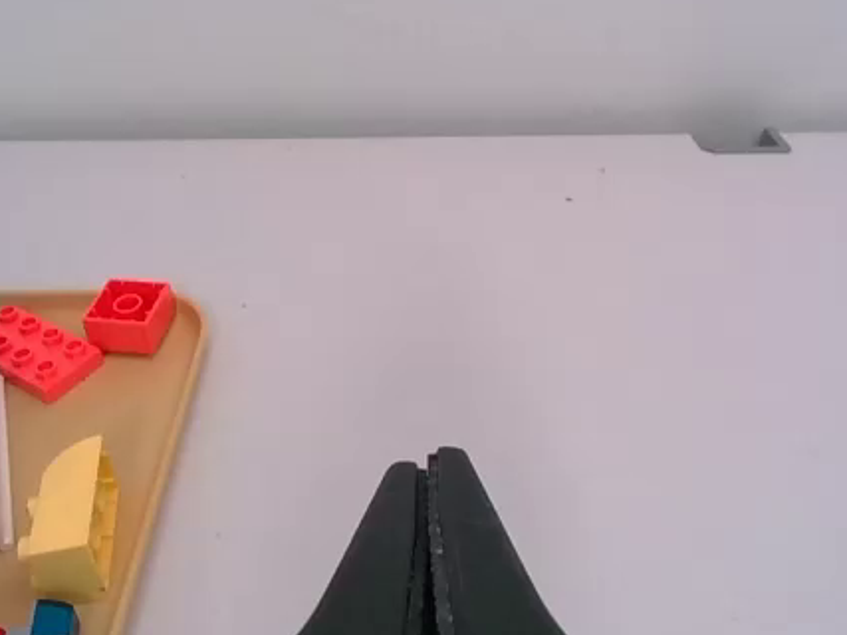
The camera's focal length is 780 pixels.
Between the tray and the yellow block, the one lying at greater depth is the tray.
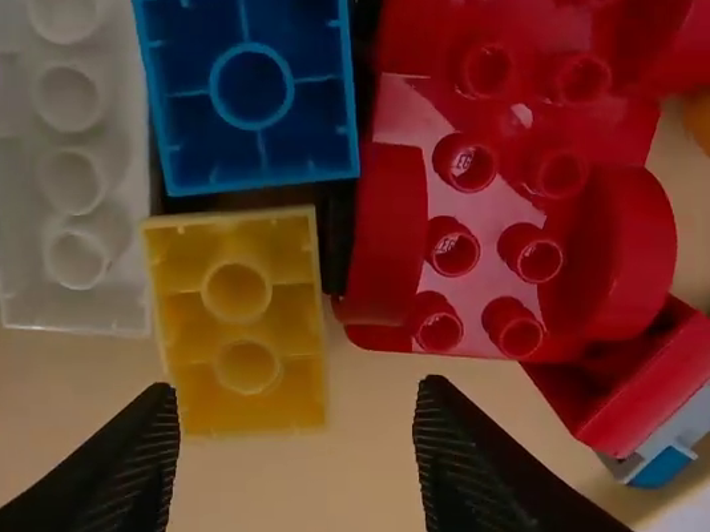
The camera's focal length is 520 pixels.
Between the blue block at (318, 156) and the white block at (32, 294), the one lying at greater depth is the white block.
